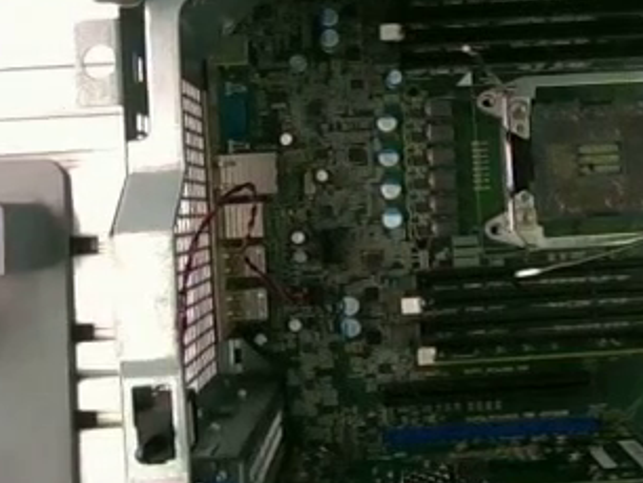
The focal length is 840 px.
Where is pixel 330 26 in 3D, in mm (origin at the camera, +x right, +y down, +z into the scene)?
(4, -93, 357)

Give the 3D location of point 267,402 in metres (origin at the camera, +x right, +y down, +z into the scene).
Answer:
(-0.020, 0.062, 0.335)

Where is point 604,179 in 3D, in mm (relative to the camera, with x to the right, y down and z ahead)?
(122, -27, 351)

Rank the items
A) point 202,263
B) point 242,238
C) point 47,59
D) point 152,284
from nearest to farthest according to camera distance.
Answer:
point 152,284 < point 202,263 < point 242,238 < point 47,59

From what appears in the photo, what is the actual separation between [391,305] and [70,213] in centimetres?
15.3

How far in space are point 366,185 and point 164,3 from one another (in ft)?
0.495

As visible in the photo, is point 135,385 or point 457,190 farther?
point 457,190

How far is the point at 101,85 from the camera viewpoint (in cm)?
23.2

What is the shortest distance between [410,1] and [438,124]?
0.055 metres

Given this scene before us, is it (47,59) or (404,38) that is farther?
(47,59)

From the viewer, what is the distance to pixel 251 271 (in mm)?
352

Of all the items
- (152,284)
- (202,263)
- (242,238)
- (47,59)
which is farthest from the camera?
(47,59)

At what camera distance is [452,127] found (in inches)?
13.98

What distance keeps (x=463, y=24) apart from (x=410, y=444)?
0.599ft

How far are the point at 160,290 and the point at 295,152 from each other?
157 mm

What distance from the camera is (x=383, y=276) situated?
36.2cm

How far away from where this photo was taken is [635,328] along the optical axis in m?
0.354

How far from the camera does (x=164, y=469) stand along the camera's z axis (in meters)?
0.220

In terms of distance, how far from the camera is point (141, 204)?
0.729ft

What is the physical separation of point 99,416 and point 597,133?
0.258 m

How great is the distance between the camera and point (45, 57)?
0.390 meters

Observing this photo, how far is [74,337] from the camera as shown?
0.394 metres
